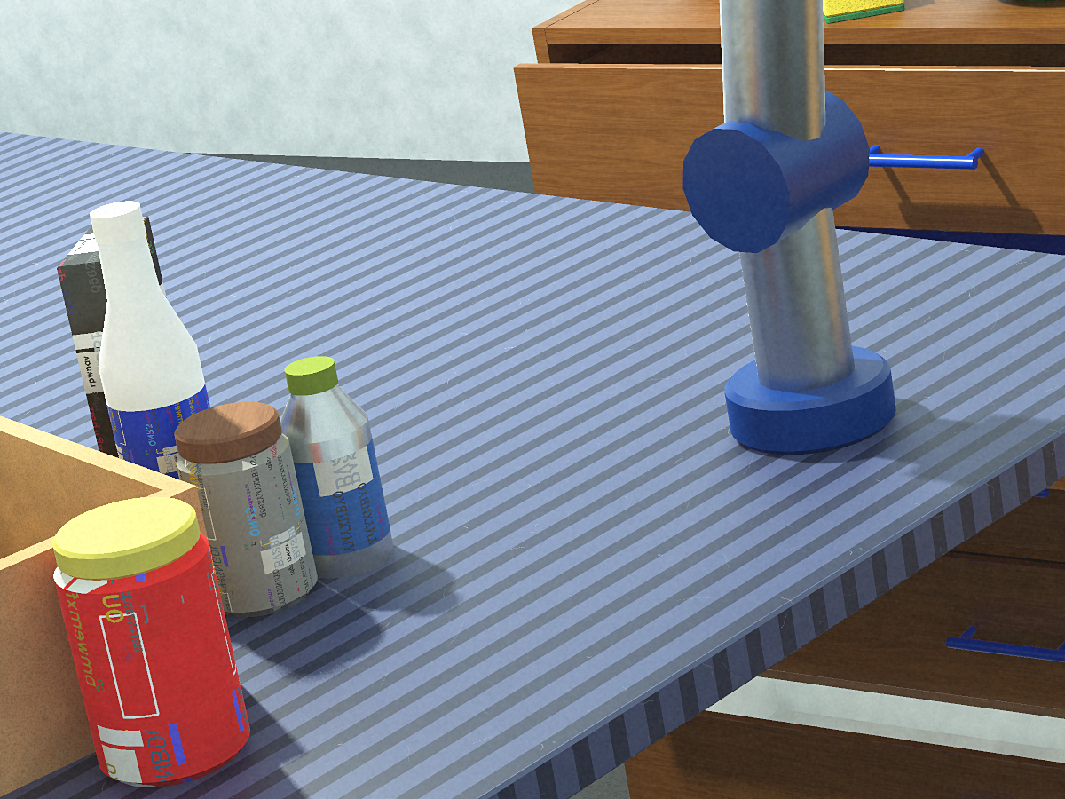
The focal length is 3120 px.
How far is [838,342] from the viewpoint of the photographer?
191.8 centimetres

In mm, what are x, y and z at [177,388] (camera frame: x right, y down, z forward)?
(-210, -7, 1847)

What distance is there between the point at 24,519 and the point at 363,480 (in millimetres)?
204

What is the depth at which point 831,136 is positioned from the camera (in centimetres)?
188.1

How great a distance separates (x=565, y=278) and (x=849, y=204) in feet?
1.791

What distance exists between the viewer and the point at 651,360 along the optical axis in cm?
211.9

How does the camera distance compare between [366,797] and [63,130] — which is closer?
[366,797]

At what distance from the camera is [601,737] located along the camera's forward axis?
1619 mm

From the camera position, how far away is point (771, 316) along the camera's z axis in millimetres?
1908

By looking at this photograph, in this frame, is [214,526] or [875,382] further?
[875,382]

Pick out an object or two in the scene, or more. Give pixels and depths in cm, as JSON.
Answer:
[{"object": "jar", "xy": [150, 642], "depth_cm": 159.9}]

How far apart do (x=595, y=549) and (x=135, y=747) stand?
0.335 meters

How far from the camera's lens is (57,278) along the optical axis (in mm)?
2543

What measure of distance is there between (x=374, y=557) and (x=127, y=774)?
0.277 meters

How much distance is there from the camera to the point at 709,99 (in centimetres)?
283.5

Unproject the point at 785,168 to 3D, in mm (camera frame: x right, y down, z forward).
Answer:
(150, -137, 1847)

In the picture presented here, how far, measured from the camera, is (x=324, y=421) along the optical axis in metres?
1.829
